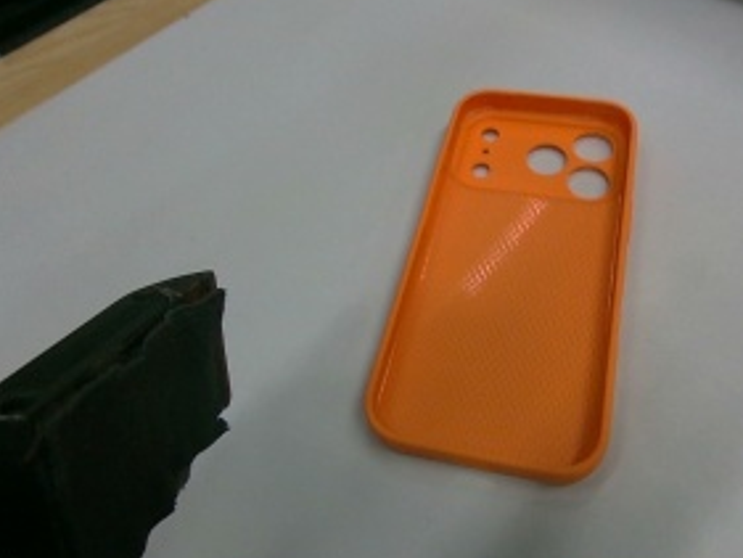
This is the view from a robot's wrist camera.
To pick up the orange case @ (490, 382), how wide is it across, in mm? 75 mm
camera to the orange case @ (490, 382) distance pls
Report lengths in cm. 18.7 cm
